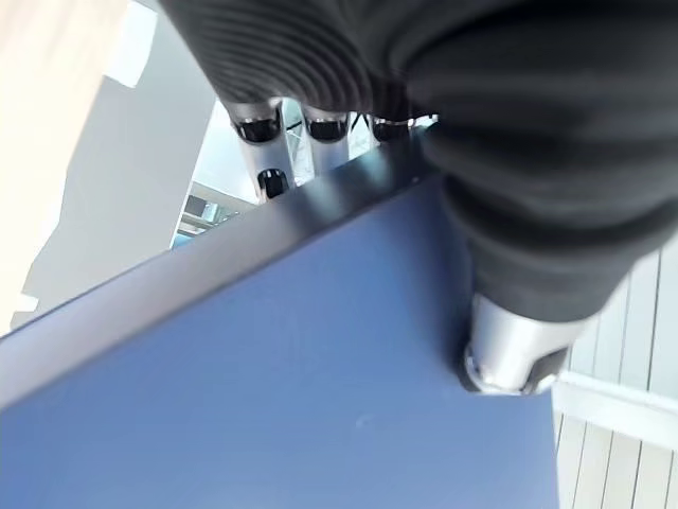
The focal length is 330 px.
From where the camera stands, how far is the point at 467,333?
0.10 m

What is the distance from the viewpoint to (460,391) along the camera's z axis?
0.325 ft

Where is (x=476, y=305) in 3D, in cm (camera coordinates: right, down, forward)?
(3.1, 0.8, 7.9)

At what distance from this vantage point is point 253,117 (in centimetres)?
9.9

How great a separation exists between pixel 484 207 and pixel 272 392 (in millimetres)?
57

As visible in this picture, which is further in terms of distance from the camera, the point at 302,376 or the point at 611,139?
the point at 302,376

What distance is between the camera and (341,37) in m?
0.06

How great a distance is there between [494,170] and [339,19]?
0.04 meters

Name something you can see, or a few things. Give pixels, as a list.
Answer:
- folder (277, 414)

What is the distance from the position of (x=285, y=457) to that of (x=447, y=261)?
0.06 m

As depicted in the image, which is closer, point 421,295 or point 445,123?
point 445,123

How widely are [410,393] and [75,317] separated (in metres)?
0.08

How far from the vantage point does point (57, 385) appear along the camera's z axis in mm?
54

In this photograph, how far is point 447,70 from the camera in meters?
0.05

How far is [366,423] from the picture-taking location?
0.279 feet

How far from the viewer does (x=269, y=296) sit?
6.7 cm

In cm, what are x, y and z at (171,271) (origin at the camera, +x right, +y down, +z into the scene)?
(-3.8, 0.0, 7.3)

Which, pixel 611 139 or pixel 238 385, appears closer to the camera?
pixel 611 139
